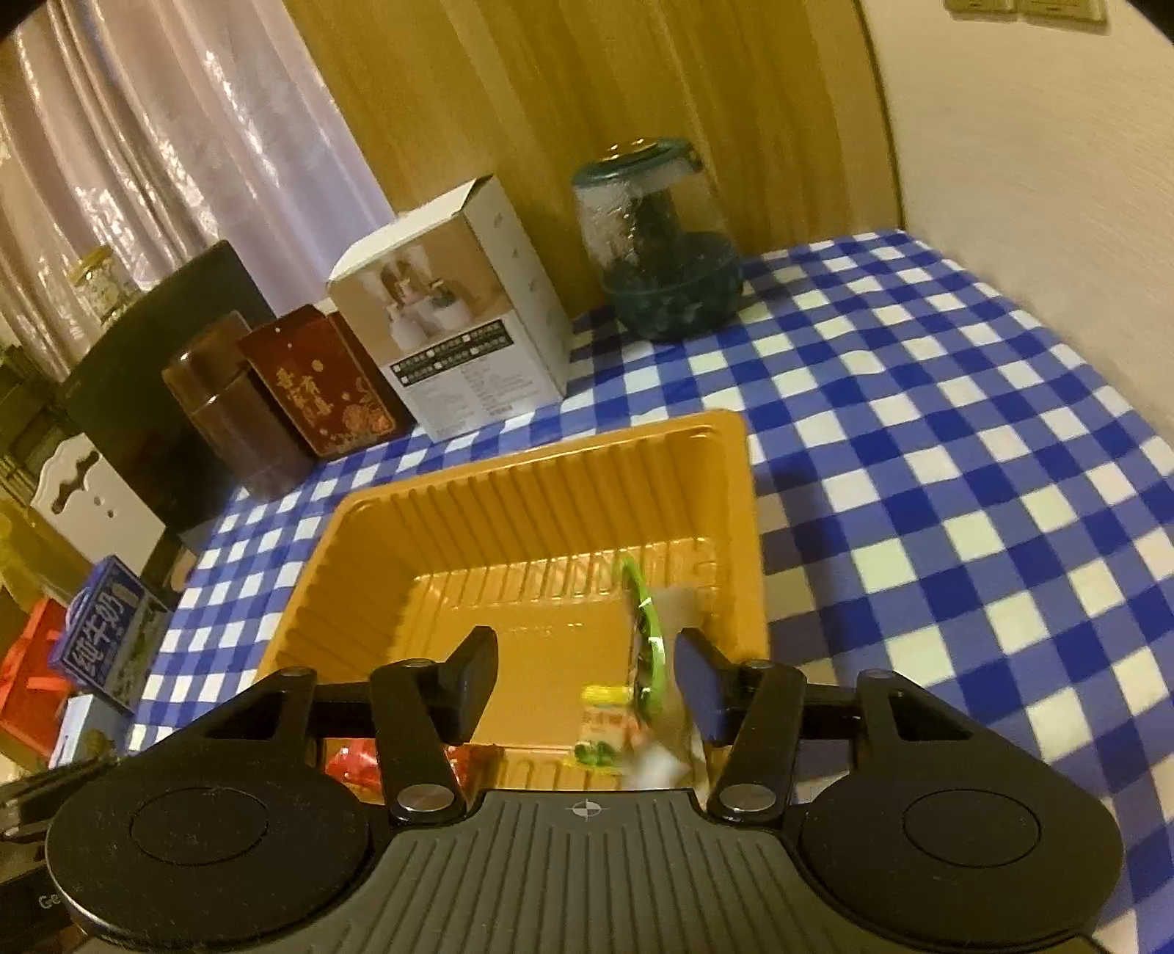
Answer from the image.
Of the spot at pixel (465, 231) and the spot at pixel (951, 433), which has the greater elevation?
the spot at pixel (465, 231)
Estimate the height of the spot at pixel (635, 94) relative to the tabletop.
around 20.4 cm
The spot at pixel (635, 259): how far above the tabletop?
around 8.6 cm
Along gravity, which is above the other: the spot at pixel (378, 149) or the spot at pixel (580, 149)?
the spot at pixel (378, 149)
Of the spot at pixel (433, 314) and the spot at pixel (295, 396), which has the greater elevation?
the spot at pixel (433, 314)
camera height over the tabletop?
around 23.7 cm
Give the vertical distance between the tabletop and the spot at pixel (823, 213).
around 3.5 cm
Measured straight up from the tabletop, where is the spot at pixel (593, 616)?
around 0.0 cm
